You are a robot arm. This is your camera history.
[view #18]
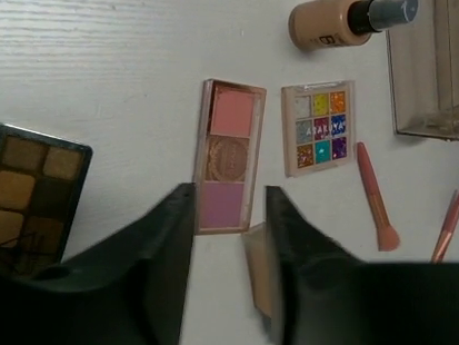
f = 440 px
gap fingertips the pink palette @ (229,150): 15.4 centimeters.
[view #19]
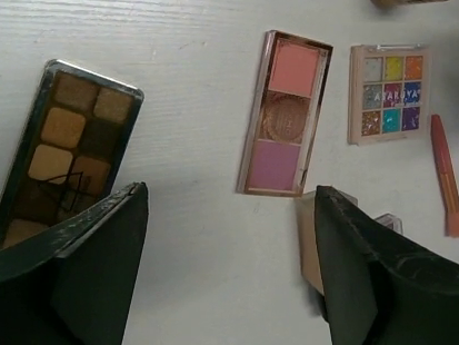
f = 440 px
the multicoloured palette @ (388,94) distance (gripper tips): 20.6 centimeters.
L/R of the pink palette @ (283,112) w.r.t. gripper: Right.
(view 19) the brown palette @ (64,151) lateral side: Left.
